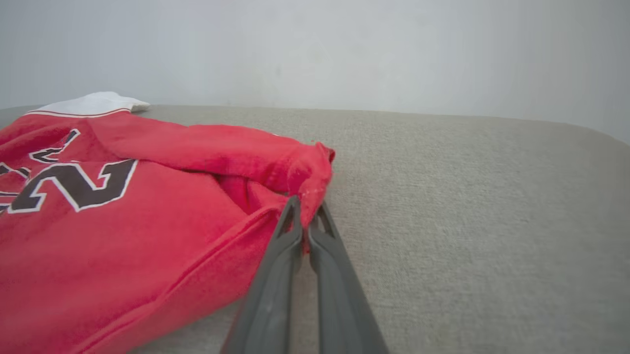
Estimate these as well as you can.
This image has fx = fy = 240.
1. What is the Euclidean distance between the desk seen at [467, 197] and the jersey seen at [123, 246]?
23.0 cm
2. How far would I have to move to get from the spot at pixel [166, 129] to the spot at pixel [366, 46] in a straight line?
35.4 cm
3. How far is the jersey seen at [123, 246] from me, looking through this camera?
12.8 cm
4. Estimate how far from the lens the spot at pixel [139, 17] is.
43.3 cm
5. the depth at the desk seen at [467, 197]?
18.6 cm
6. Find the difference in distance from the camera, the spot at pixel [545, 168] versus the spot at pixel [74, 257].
9.6 cm
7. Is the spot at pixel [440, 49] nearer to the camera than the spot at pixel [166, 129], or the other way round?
the spot at pixel [166, 129]
